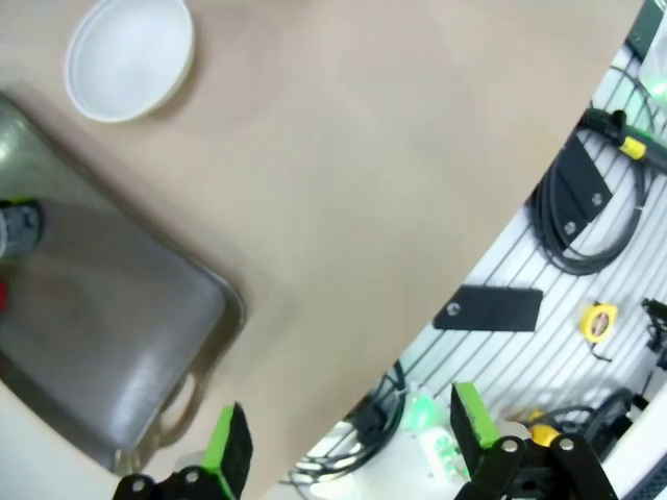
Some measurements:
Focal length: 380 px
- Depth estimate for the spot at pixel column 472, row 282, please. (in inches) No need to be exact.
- About 18 inches from the camera.
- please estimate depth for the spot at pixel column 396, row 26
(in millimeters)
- It's 266 millimeters away.
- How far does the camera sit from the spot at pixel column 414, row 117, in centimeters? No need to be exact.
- Roughly 28 centimeters.
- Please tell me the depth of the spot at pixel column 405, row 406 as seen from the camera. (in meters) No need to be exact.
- Looks like 0.48 meters.
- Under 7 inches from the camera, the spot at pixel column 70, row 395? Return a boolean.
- false
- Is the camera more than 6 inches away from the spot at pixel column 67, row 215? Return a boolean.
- true
